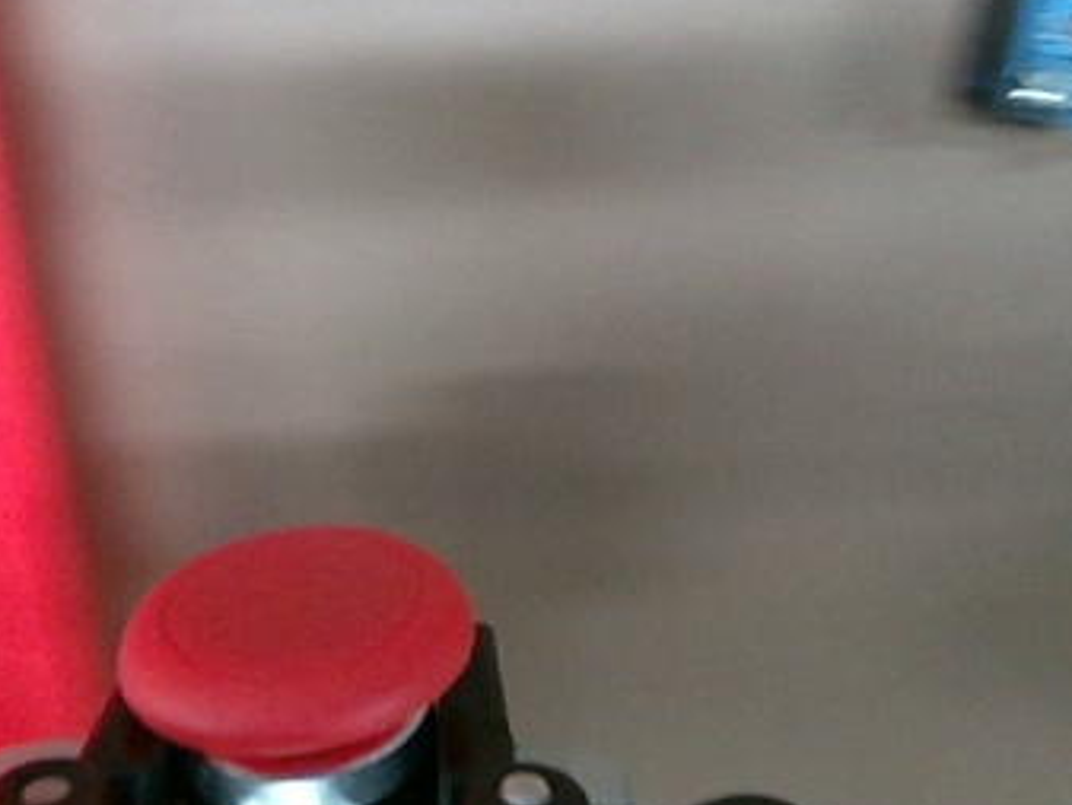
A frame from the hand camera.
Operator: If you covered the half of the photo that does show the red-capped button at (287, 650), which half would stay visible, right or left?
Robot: Right.
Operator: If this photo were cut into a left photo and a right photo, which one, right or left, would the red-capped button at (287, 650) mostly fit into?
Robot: Left.
